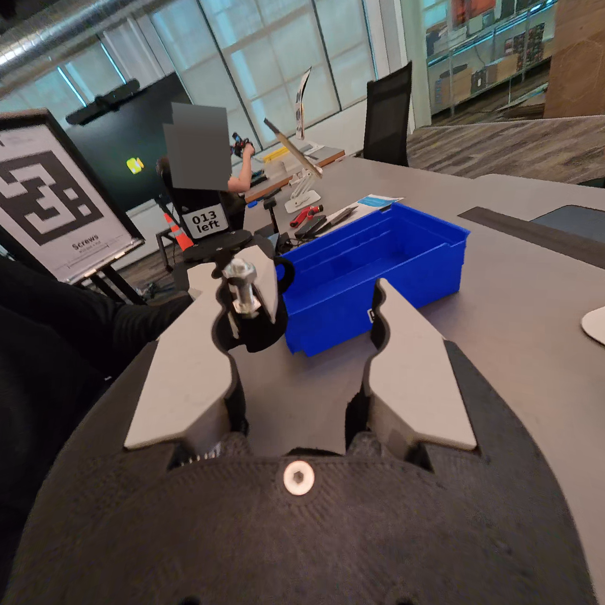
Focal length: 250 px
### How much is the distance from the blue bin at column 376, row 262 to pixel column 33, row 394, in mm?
550 millimeters.

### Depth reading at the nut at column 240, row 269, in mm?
145 millimeters.

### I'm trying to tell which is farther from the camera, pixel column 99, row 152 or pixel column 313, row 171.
Pixel column 99, row 152.

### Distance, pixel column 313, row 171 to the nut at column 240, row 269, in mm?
1069 millimeters.

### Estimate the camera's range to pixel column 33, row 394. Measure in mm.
237 millimeters.

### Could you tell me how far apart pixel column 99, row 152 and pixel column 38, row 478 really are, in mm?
4092 millimeters.

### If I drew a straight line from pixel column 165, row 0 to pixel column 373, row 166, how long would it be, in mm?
4605 millimeters.

